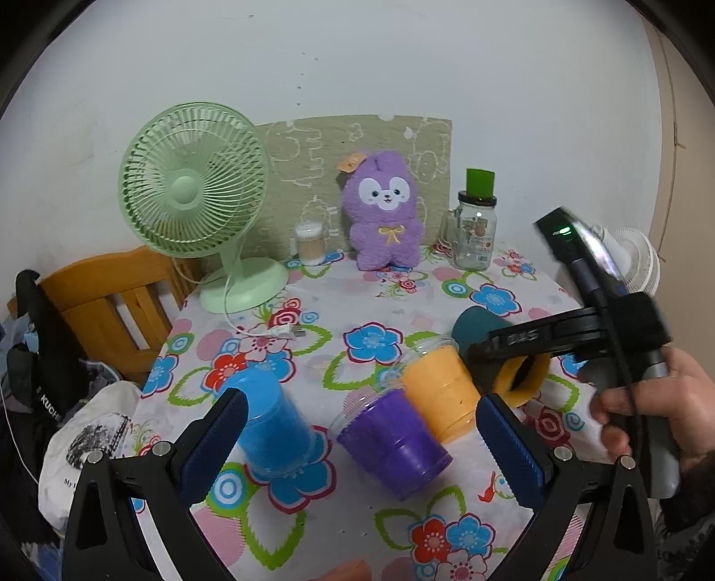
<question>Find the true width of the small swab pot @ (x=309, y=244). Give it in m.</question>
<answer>About 0.057 m.</answer>
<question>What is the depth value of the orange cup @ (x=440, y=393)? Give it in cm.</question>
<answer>About 21.4 cm.</answer>
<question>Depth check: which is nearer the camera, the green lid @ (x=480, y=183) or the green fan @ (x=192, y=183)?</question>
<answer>The green fan.</answer>
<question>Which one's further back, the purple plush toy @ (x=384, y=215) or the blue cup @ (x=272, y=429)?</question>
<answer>The purple plush toy.</answer>
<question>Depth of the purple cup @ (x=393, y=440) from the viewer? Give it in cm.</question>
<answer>About 17.9 cm.</answer>
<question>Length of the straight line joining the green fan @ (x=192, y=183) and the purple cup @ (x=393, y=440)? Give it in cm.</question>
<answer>About 34.0 cm.</answer>
